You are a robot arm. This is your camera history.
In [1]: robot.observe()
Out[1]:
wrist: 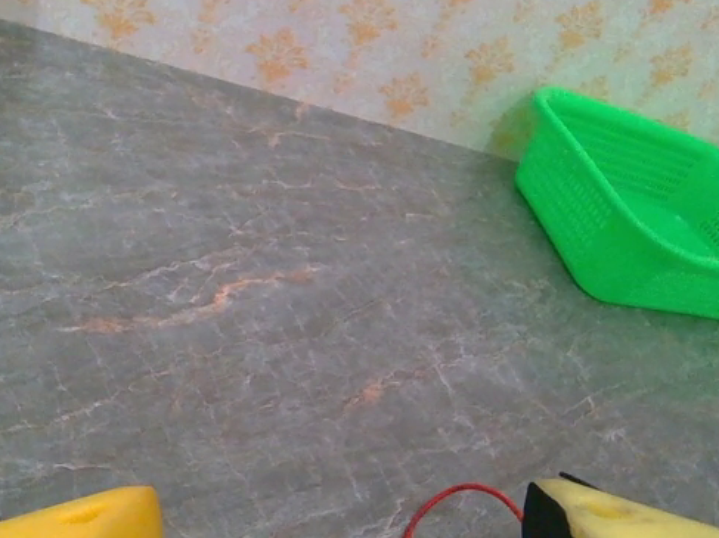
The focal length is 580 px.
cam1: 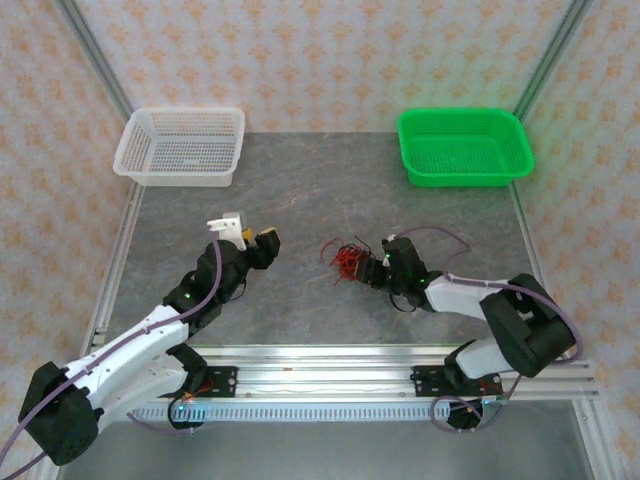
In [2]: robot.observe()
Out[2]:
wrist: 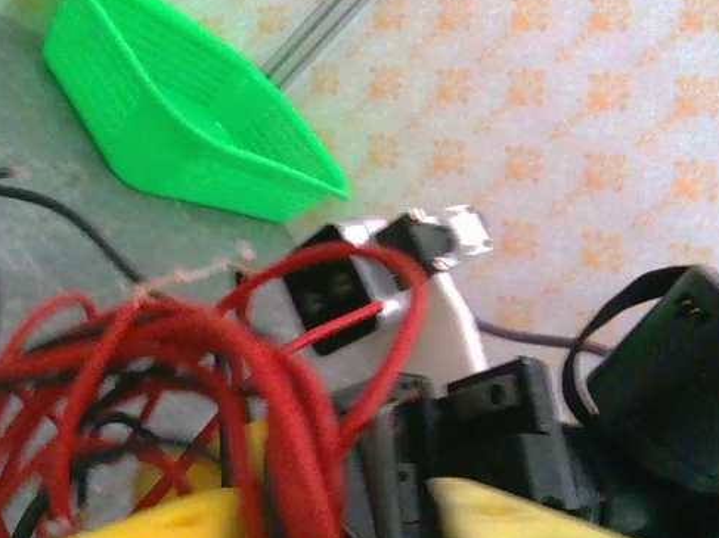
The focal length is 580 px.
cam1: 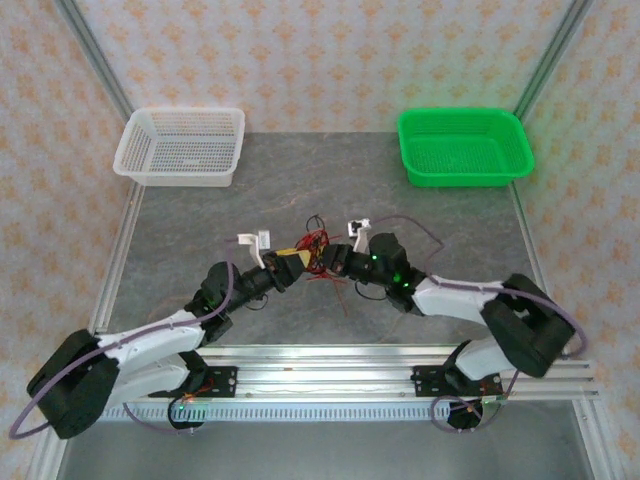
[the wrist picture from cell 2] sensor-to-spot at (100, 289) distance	40 cm
